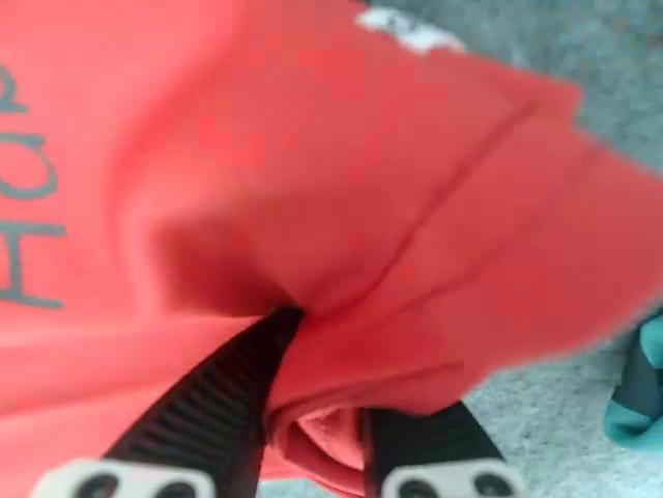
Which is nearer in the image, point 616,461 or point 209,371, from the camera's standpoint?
point 209,371

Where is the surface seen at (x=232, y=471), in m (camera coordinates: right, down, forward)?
(-0.016, 0.038, 0.079)

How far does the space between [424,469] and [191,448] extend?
40 millimetres

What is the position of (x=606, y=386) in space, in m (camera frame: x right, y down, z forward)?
(0.085, 0.043, 0.144)

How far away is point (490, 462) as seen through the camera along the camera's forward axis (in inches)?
3.05

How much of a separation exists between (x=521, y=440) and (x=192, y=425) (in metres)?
0.131

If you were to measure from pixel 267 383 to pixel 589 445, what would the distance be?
135mm

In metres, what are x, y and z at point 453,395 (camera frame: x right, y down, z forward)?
(0.025, 0.030, 0.095)

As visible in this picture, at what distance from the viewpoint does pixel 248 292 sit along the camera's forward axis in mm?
125

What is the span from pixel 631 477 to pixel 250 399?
0.579 feet

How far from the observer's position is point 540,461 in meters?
0.179

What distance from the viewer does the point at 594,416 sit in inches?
6.16

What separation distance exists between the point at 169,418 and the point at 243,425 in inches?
0.54

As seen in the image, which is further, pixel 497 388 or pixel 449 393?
pixel 497 388

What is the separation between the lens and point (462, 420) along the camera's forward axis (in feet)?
0.293

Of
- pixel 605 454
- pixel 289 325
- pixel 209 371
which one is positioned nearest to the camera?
pixel 209 371

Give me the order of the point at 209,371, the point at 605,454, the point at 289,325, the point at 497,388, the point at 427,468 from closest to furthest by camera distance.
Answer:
the point at 427,468
the point at 209,371
the point at 289,325
the point at 497,388
the point at 605,454

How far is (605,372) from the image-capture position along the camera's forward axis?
5.51 inches

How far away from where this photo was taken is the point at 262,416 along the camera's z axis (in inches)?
3.84

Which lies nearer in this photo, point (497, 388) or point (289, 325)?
point (289, 325)

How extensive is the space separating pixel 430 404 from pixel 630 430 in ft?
0.262

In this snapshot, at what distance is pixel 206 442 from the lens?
0.084m

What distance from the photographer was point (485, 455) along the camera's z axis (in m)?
0.081
